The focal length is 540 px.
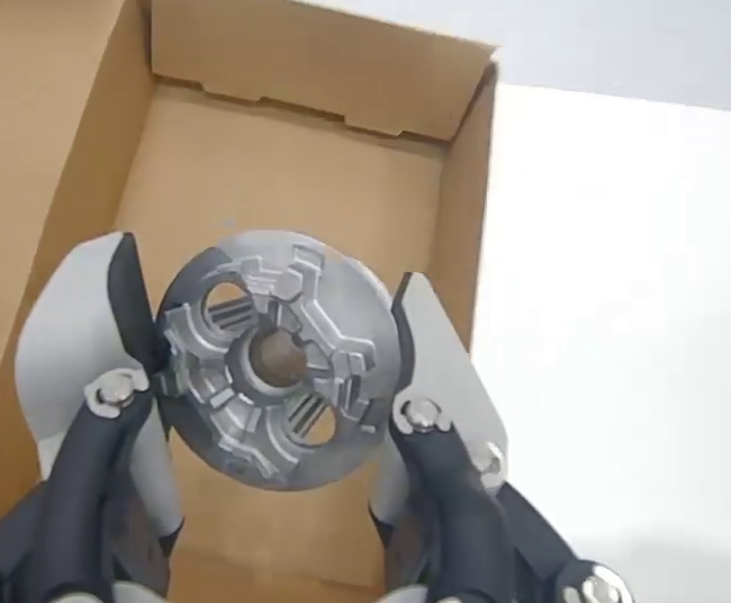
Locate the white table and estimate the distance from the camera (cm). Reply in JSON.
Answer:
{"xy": [657, 360], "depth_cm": 38.4}

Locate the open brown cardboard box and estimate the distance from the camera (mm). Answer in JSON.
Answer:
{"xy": [468, 171], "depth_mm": 339}

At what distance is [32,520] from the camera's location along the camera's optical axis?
0.078 metres

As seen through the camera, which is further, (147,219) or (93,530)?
(147,219)

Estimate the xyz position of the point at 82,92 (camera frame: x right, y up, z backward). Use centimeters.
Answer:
(-15.0, 11.4, -26.2)

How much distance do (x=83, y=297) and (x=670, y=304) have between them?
39.2cm

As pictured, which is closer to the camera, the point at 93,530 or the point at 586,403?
the point at 93,530

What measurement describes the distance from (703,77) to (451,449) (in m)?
1.408

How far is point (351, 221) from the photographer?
35.5 centimetres

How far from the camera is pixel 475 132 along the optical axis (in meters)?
0.340

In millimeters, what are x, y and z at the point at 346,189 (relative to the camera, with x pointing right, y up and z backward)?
(-12, 74, -359)

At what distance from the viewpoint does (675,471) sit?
1.211ft

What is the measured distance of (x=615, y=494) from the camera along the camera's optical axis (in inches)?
14.04

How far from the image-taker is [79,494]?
0.245ft

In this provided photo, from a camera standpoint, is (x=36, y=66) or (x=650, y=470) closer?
(x=36, y=66)

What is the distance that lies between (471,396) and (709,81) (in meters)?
1.396

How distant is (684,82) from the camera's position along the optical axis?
3.986ft

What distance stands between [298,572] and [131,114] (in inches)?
11.48

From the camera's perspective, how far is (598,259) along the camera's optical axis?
15.44 inches
